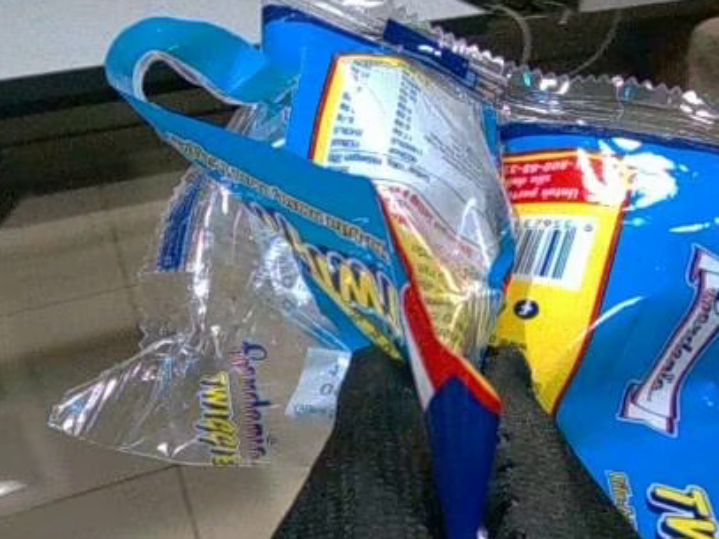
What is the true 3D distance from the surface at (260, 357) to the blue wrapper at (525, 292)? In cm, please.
4.6
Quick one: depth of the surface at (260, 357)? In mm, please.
122
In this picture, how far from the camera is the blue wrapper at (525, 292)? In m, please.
0.119
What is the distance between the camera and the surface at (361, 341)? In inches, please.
4.1
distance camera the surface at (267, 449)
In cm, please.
12.9
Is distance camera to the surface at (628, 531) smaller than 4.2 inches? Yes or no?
yes
